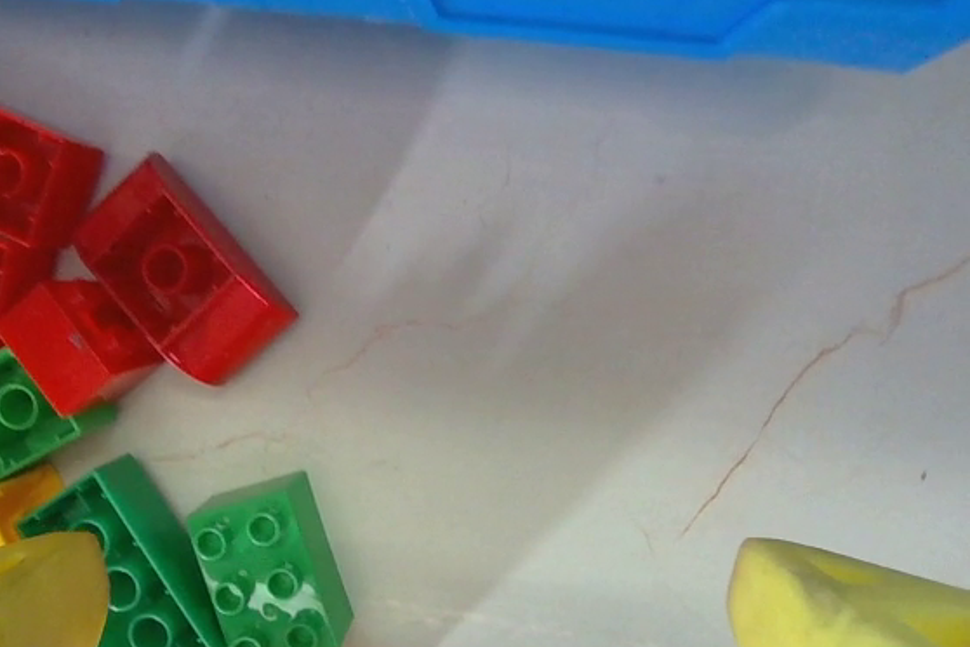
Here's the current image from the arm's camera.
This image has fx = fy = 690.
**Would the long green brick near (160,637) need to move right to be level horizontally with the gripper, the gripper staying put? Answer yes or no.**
Yes.

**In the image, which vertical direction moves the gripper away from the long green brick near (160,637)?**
up

